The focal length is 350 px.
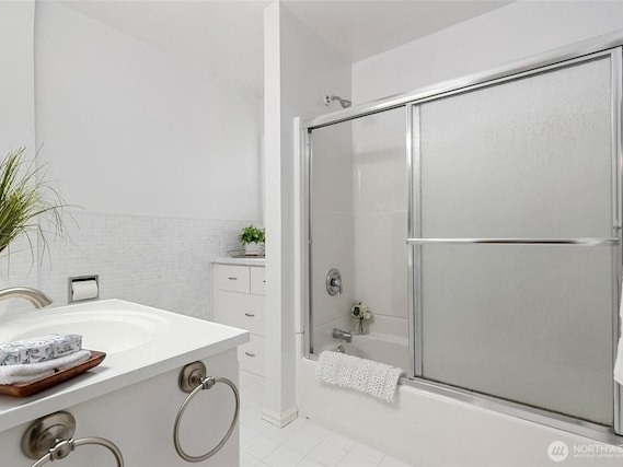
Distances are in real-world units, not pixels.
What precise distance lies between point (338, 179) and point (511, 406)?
1533mm

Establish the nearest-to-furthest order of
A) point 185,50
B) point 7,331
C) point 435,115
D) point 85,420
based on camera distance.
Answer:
point 85,420 → point 7,331 → point 435,115 → point 185,50

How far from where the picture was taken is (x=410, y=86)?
98.7 inches

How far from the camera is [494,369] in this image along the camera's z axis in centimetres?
149

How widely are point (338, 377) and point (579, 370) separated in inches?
39.8

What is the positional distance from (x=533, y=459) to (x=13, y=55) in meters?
3.02

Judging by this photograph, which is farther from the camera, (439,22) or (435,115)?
(439,22)

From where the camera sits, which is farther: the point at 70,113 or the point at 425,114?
the point at 70,113

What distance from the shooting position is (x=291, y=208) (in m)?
2.07

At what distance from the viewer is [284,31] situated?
2.02m

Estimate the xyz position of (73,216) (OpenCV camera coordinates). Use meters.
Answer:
(-1.44, -0.11, 2.06)

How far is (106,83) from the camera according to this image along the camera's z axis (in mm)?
2227

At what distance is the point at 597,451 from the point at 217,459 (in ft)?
4.26

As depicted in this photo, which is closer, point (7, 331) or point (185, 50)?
point (7, 331)

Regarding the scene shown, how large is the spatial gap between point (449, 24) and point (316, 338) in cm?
218

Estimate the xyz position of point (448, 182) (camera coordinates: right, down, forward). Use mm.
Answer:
(616, -233, 1607)

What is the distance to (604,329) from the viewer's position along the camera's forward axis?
1.29 m

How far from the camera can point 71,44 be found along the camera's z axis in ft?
6.73

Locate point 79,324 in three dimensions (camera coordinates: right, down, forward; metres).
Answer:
(-0.66, 0.26, 0.97)

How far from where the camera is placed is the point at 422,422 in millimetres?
1585

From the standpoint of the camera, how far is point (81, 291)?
205 centimetres

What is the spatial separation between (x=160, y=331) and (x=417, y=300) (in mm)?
1203

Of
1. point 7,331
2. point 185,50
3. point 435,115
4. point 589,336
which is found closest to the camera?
point 7,331
